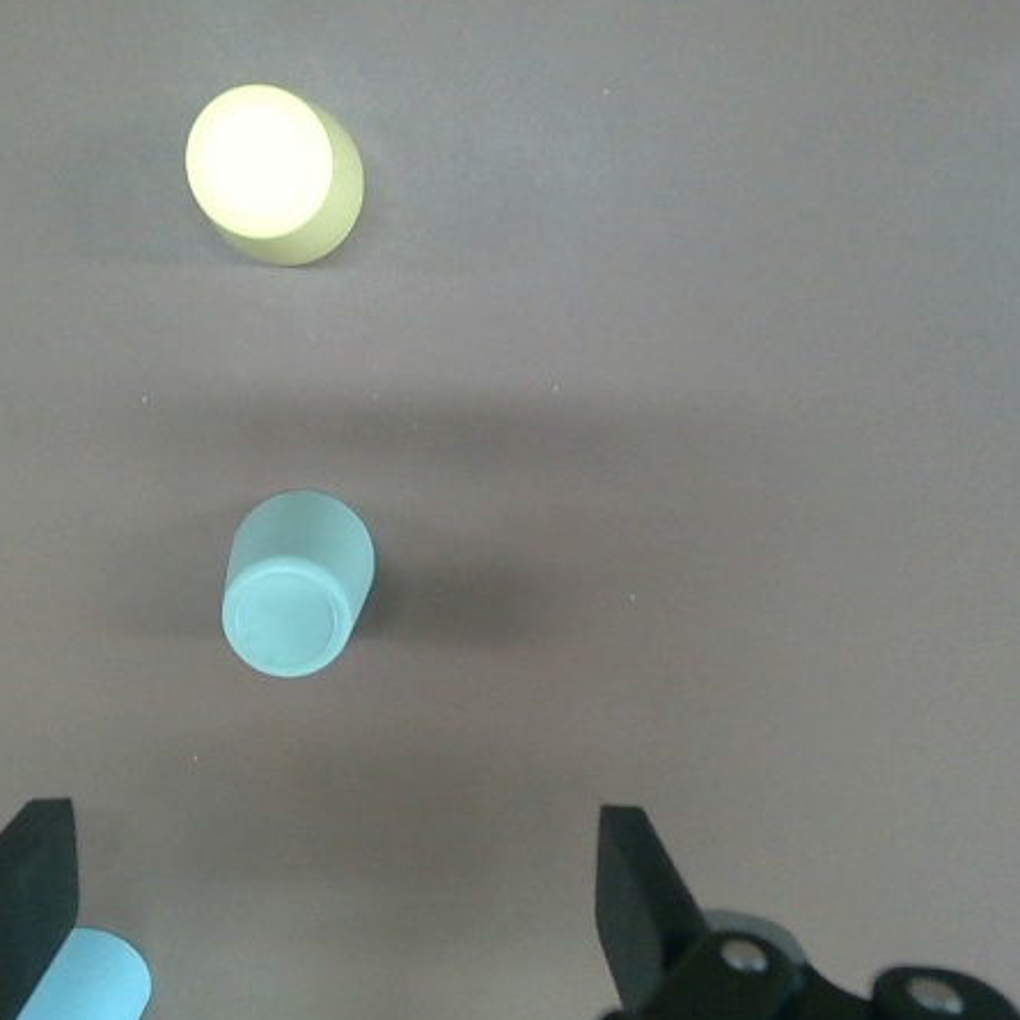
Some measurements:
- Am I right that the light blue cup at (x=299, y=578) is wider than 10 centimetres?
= no
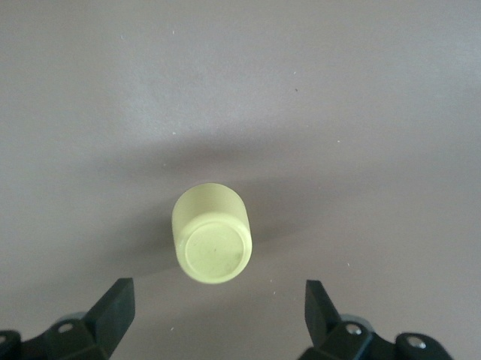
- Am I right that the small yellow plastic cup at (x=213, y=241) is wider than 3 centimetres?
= yes
